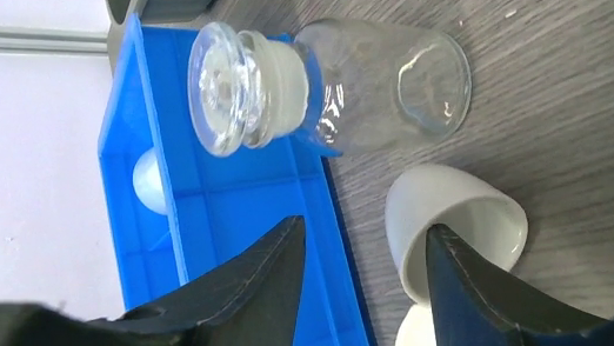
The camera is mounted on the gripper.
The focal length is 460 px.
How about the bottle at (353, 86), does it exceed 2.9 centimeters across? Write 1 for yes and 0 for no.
1

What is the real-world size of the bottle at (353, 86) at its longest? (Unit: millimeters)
Somewhere around 96 millimeters.

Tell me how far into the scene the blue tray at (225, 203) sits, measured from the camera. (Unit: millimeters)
It's about 213 millimeters away.

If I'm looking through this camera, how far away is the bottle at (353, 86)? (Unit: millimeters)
Estimated at 141 millimeters.

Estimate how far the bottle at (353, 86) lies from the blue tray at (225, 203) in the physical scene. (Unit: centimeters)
Just about 10.3 centimeters.

